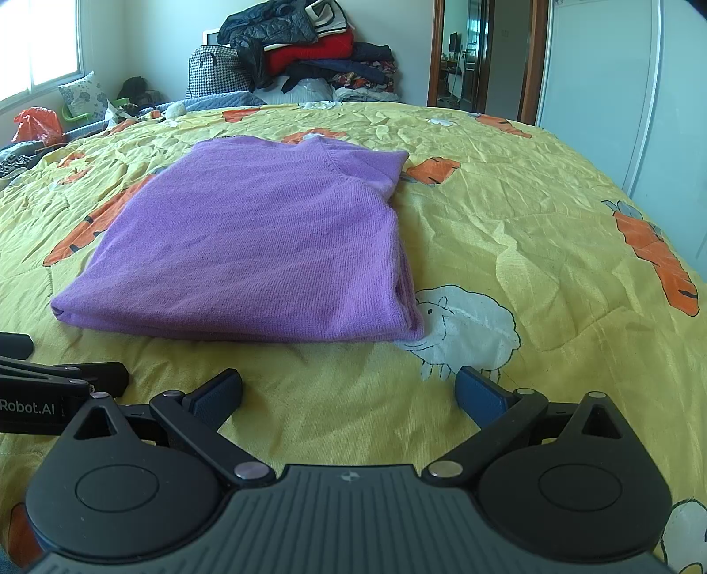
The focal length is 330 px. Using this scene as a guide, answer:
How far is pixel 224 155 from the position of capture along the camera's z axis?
0.285 metres

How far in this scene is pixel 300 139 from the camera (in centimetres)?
44.7

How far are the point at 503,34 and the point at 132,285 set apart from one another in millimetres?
4381

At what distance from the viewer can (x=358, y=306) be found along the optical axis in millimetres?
151

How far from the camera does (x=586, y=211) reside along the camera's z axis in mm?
285

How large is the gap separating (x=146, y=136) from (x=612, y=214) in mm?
818

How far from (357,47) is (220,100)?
1.331 meters

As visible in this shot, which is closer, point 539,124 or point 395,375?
point 395,375

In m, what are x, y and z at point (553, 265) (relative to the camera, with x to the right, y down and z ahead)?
(0.145, -0.022, 0.205)

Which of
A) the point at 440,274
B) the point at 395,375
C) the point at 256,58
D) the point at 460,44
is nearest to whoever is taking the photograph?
the point at 395,375

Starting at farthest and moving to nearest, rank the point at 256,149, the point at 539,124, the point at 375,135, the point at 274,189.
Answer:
the point at 539,124 > the point at 375,135 > the point at 256,149 > the point at 274,189

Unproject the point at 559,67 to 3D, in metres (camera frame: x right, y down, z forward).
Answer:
(0.834, -0.914, 0.883)

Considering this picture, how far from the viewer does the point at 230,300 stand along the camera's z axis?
15.9 centimetres

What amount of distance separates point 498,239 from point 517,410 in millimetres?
184

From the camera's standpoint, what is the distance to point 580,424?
6.4 centimetres

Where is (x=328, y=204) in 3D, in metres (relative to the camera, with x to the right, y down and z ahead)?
(-0.015, -0.062, 0.216)

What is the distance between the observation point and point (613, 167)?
65.9 cm

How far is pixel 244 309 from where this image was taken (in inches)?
6.13

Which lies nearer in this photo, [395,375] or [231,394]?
[231,394]

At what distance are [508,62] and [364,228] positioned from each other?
13.867 feet

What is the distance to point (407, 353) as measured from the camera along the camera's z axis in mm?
157

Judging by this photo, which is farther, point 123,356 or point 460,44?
point 460,44

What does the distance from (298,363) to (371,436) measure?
0.164 feet
